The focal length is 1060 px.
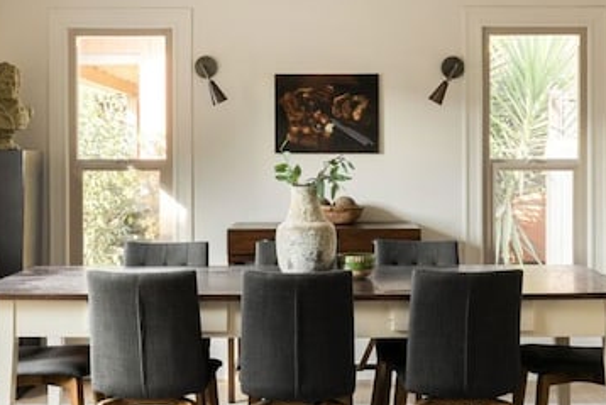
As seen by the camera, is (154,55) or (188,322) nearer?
(188,322)

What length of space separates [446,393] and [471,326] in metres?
0.28

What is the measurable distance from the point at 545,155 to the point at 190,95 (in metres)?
2.23

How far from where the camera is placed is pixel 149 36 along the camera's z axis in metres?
6.54

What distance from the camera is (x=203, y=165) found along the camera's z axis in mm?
6529

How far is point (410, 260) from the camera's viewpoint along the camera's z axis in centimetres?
515

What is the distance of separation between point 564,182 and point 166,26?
2.65 m

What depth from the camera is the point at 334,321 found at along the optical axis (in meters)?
3.80

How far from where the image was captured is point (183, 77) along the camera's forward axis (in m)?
6.50

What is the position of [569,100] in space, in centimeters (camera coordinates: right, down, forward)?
(166, -63, 653)

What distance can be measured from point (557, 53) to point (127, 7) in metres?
2.67

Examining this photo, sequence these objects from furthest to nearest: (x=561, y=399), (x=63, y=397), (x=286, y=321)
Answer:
1. (x=63, y=397)
2. (x=561, y=399)
3. (x=286, y=321)

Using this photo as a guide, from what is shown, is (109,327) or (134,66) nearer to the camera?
(109,327)

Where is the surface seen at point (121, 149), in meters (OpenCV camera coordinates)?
(-1.13, -0.33, 6.60)

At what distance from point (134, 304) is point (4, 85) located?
9.07ft

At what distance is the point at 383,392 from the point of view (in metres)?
4.75

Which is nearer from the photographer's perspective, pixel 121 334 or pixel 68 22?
pixel 121 334

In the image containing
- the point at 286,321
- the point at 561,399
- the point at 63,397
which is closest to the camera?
the point at 286,321

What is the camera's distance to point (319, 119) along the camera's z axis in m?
6.49

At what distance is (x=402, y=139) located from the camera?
6496 millimetres

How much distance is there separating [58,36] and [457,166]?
8.48 feet

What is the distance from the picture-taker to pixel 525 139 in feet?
21.5

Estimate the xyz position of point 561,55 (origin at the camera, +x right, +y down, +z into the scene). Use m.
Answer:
(1.60, -0.91, 6.51)
